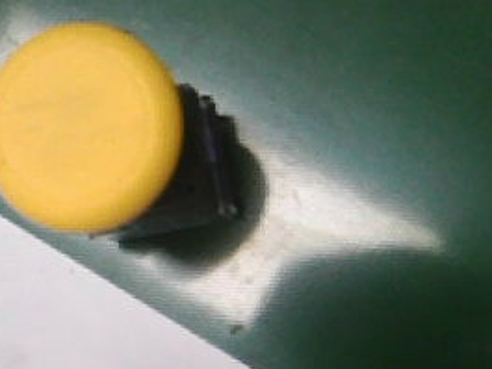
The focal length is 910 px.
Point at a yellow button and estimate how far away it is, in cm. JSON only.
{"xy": [80, 128], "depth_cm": 16.4}
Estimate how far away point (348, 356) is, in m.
0.23
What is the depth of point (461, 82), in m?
0.23
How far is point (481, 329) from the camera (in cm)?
22.2
